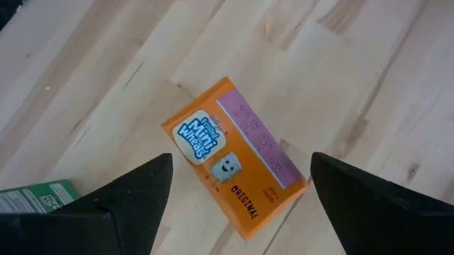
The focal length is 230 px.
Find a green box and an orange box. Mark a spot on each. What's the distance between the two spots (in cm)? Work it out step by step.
Green box: at (38, 198), depth ≈ 18.3 cm
Orange box: at (254, 181), depth ≈ 11.0 cm
Offset across the image ≈ 16.5 cm
Depth offset = 18.3 − 11.0 = 7.3 cm
Total distance = √(offset across the image² + depth offset²) = √(16.5² + 7.3²) = 18.0 cm
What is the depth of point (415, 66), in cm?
24.3
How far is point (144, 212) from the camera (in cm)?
7.7
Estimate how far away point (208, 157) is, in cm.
11.2
